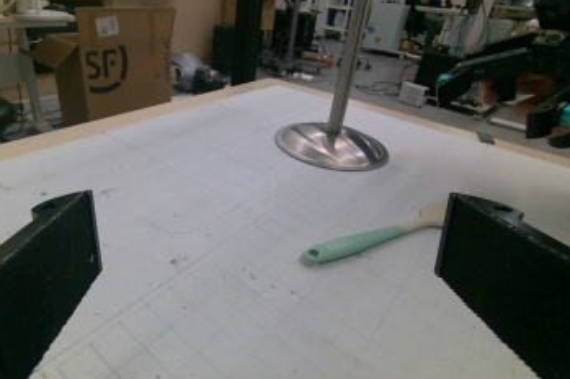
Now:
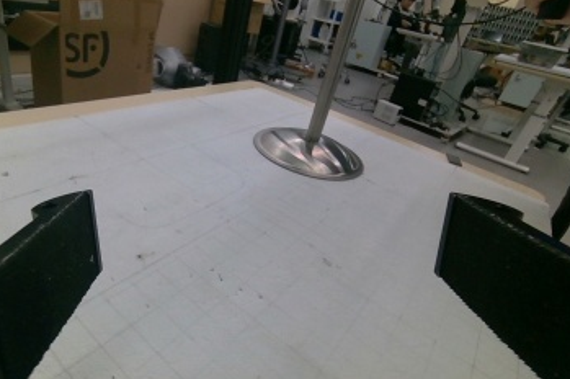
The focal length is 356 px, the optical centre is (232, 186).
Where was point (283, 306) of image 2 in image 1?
[315, 300]
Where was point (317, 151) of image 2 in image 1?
[340, 143]
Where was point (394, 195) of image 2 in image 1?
[423, 180]
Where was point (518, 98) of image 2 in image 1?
hidden
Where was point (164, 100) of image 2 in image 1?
[184, 107]
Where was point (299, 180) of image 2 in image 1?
[323, 174]
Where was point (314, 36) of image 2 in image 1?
[329, 25]
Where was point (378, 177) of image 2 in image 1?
[404, 163]
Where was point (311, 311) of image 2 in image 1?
[343, 303]
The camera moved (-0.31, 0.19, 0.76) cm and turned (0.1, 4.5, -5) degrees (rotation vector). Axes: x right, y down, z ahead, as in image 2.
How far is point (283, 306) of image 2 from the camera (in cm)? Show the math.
Match in image 1: (315, 300)
Lens distortion: small
Corrected for the turn = (315, 300) rotated by (-0.1, -4.5, 5) degrees = (276, 305)
Parallax in x = 276 - 283 = -7 px, too small to triangulate
Depth ≈ 24.0 cm
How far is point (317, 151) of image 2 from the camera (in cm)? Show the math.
Match in image 1: (340, 143)
Lens distortion: small
Corrected for the turn = (340, 143) rotated by (-0.1, -4.5, 5) degrees = (313, 153)
Parallax in x = 313 - 317 = -4 px, too small to triangulate
Depth ≈ 47.2 cm
